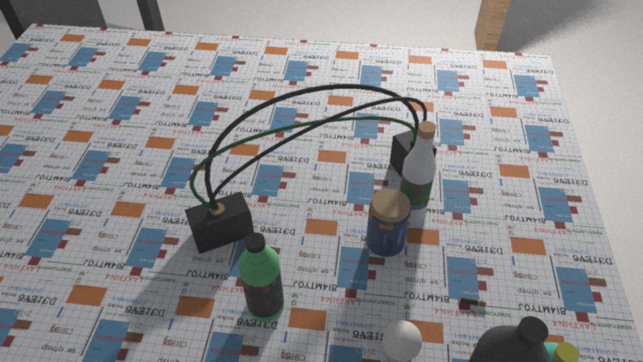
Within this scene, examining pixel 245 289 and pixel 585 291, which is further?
pixel 585 291

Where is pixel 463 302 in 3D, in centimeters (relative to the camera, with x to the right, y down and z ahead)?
(25.1, 21.4, 90.8)

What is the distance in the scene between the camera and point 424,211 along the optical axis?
102.3 cm

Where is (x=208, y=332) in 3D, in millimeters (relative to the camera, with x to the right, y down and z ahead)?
(-193, 260, 878)

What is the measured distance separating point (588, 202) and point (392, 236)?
0.455 meters

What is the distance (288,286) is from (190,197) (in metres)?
0.305

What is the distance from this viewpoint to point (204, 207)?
0.967 meters

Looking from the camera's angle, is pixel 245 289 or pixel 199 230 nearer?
pixel 245 289

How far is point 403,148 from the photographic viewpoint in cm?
106.1

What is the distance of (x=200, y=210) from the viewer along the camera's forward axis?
96.2 cm

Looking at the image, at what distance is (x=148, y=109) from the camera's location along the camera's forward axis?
1282 millimetres

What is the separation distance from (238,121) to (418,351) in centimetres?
48.3

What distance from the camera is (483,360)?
0.595 meters

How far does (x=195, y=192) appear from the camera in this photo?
0.920 m

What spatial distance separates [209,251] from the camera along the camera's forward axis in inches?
39.03

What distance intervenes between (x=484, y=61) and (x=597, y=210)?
0.540 metres

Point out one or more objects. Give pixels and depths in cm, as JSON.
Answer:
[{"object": "bottle", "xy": [420, 172], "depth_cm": 93.0}, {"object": "battery", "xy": [473, 301], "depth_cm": 90.4}, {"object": "ball", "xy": [402, 340], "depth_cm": 80.3}]

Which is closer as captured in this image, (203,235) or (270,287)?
(270,287)
